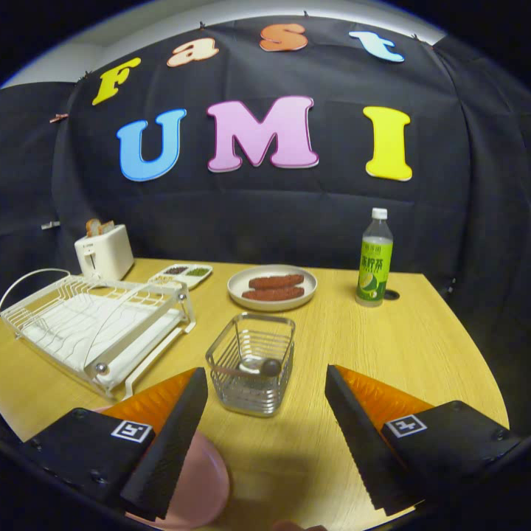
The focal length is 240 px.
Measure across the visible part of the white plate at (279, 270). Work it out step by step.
Real size ≈ 19.6 cm
Opposite edges: (228, 287), (316, 287)
Apparent size = 316 − 228 = 88 px
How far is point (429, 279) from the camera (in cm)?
71.4
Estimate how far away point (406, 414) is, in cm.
7.3
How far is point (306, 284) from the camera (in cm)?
54.2
